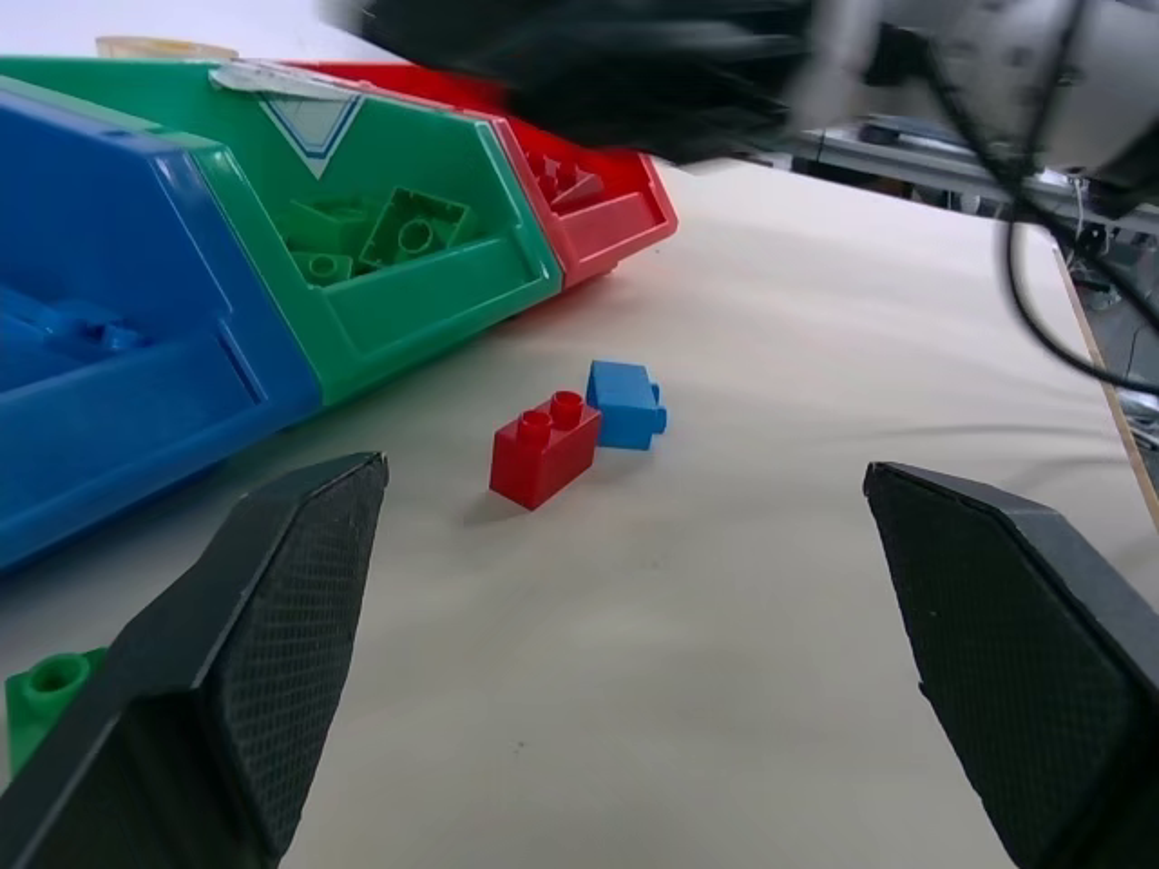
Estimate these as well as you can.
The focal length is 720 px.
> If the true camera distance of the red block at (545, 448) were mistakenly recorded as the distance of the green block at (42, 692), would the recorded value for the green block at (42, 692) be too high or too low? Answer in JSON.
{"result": "too high"}
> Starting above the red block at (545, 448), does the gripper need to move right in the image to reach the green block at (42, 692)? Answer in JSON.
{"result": "no"}
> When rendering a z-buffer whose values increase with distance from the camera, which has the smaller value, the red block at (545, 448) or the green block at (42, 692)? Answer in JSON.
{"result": "the green block"}
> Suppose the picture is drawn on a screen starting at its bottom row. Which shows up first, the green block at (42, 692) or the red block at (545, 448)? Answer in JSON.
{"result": "the green block"}
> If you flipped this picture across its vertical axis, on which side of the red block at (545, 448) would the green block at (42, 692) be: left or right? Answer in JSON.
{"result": "right"}
